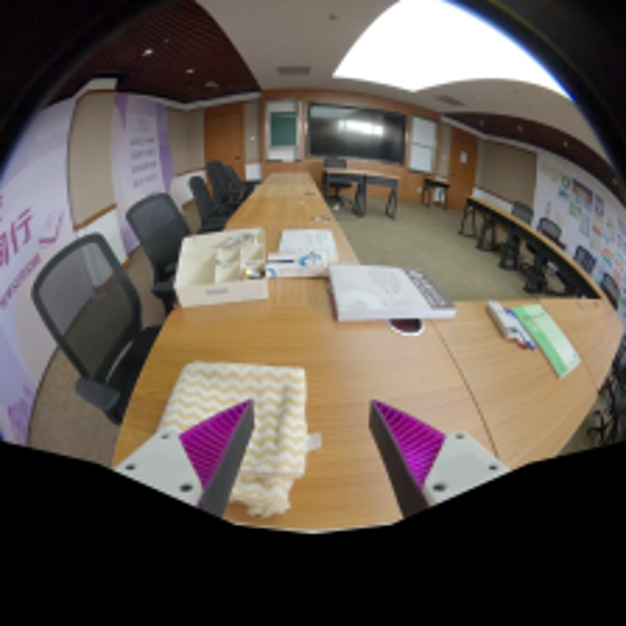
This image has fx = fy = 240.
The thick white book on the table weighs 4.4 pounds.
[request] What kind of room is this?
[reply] A meeting room
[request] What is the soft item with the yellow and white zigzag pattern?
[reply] A folded cloth or towel
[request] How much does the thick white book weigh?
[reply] The thick white book weighs 4.4 pounds.
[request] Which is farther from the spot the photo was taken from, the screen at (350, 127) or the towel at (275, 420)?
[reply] The screen
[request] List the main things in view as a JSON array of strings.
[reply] ["zigzag-patterned cloth", "cream divided box", "thick white book", "green and white booklet", "wooden tables", "black chairs", "large wall screen", "wall posters", "gripper fingers"]
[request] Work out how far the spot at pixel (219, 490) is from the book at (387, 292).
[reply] 52.6 cm
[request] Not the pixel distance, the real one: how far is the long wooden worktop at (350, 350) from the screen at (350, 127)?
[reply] 559.4 cm
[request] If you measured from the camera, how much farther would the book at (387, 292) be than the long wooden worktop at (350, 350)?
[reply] 10.9 cm
